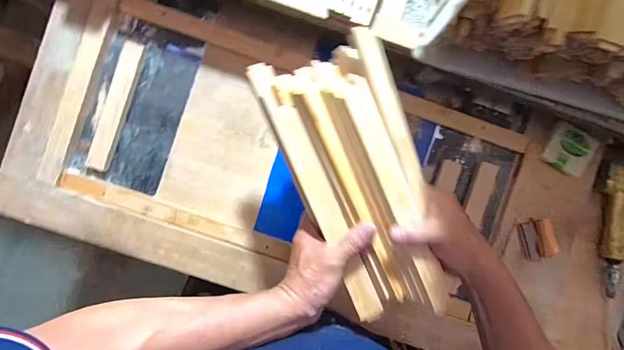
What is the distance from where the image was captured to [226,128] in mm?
596

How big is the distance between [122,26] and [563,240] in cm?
81.3

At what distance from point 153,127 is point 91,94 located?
0.347 ft

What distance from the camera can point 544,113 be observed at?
23.57 inches

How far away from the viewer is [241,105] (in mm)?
591

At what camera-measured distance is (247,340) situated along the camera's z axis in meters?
0.362

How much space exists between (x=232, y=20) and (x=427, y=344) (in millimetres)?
619

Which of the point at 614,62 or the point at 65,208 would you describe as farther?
the point at 65,208

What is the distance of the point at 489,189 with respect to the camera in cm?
60.7

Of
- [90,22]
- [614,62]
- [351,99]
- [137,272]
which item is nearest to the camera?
[351,99]

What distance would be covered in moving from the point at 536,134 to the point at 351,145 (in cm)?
39.8

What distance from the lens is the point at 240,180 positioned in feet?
1.980

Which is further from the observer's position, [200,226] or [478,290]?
[200,226]

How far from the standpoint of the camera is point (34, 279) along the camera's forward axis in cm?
151.9

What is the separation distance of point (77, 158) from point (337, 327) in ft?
1.589

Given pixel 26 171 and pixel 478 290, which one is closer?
pixel 478 290

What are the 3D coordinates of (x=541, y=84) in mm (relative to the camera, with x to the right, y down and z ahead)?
(302, -119, 483)

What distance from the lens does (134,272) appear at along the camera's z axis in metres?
1.397

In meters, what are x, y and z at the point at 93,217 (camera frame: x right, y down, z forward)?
(-0.345, 0.066, 0.579)

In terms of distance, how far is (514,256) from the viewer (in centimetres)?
61.8

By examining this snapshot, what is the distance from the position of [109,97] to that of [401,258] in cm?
50.6

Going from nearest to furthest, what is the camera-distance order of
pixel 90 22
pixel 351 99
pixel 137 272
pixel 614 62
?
pixel 351 99, pixel 614 62, pixel 90 22, pixel 137 272

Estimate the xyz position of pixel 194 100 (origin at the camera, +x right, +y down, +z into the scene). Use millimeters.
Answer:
(-192, -121, 598)
